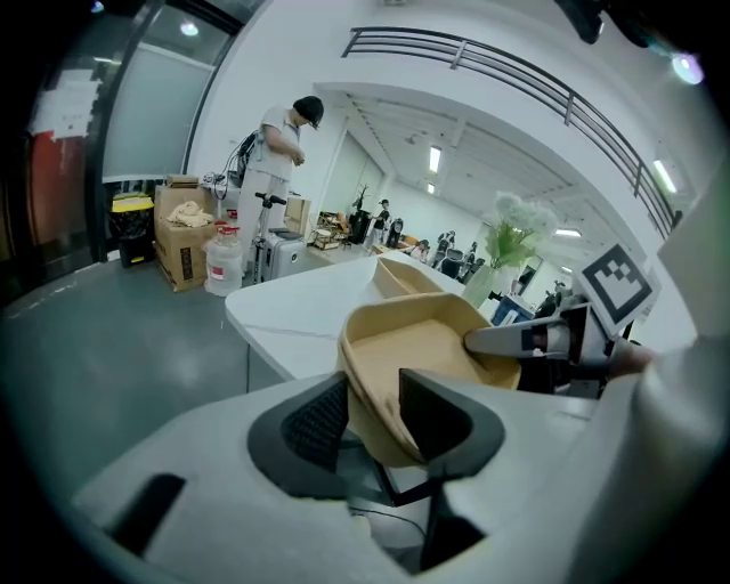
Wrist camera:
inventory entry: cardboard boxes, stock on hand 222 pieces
**Question:** Is the person seen at x=280, y=161 more remote from the camera than the point at x=520, y=262?
**Answer:** Yes.

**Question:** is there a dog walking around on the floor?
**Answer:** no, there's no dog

**Question:** Quick one: depth of the point at x=237, y=392, in feet? Roughly is fine. Leave out the unit.
**Answer:** 2

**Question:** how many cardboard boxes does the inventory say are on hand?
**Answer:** the inventory lists 222 pieces on hand.

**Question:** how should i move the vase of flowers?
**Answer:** hold it upright with a steady grip

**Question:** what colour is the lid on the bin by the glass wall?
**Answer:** the bin's lid is yellow.

**Question:** Which has more distance from the camera: the point at x=342, y=135 or the point at x=374, y=154?
**Answer:** point at x=374, y=154

